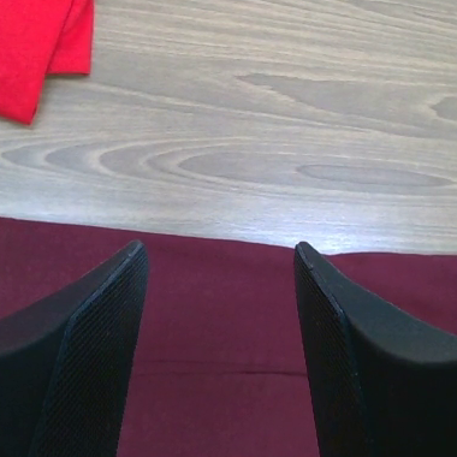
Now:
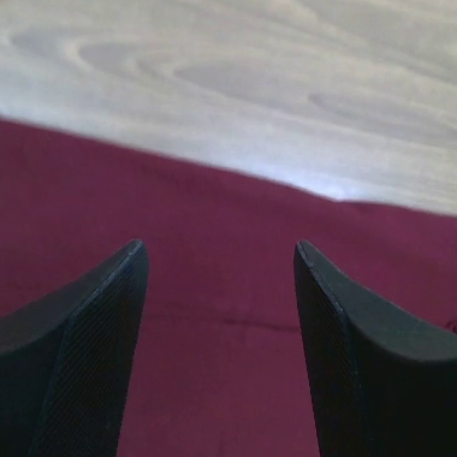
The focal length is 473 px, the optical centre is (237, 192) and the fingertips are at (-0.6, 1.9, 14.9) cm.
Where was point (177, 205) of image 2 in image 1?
[191, 275]
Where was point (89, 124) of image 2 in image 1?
[114, 219]
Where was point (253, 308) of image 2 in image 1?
[268, 359]
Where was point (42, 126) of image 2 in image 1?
[76, 224]
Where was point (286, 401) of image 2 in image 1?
[308, 440]
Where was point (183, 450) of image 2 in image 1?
out of view
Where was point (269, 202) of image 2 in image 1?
[271, 264]
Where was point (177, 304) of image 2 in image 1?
[201, 362]
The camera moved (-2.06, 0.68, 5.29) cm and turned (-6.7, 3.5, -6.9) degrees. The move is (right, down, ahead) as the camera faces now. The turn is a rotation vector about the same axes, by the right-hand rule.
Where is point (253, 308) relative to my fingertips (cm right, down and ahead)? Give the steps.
Same point in image 1: (268, 359)
Lens distortion: small
Without the rotation = (268, 359) rotated by (6.7, -3.5, 6.9) degrees = (222, 300)
Shift in x = 222 - 253 = -31 px
Pixels from centre = 222 - 237 = -15 px
Depth = (focal length * move right - pixels from centre * move ahead) / shift = (473 * (-2.06) - (-15) * 5.29) / (-31) = (-974.38 - (-79.35)) / (-31) = -895.03 / (-31) = 28.9 cm
Right of the camera = (x - centre x) * depth / focal length = (253 - 237) * 28.9 / 473 = 1.0 cm
Down from the camera = (y - centre y) * depth / focal length = (308 - 192) * 28.9 / 473 = 7.1 cm
From the fingertips = (right, down, depth) - fingertips = (1.0, 7.1, 28.9) - (-0.6, 1.9, 14.9) = (1.6, 5.2, 14.0) cm
Between the fingers? no
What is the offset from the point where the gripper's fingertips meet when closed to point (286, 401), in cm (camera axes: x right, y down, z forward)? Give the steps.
Same point in image 1: (308, 440)
Lens distortion: small
Without the rotation = (308, 440) rotated by (6.7, -3.5, 6.9) degrees = (251, 377)
Shift in x = 251 - 286 = -35 px
Pixels from centre = 251 - 237 = 14 px
Depth = (focal length * move right - pixels from centre * move ahead) / shift = (473 * (-2.06) - 14 * 5.29) / (-35) = (-974.38 - 74.06) / (-35) = -1048.44 / (-35) = 30.0 cm
Right of the camera = (x - centre x) * depth / focal length = (286 - 237) * 30.0 / 473 = 3.1 cm
Down from the camera = (y - centre y) * depth / focal length = (401 - 192) * 30.0 / 473 = 13.3 cm
From the fingertips = (right, down, depth) - fingertips = (3.1, 13.3, 30.0) - (-0.6, 1.9, 14.9) = (3.7, 11.4, 15.1) cm
Between the fingers? no
